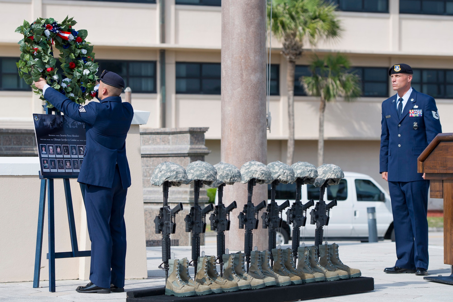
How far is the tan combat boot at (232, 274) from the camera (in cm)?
916.6
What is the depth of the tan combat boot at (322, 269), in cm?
1030.1
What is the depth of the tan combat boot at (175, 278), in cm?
857.1
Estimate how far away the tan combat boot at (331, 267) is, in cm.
1051.7
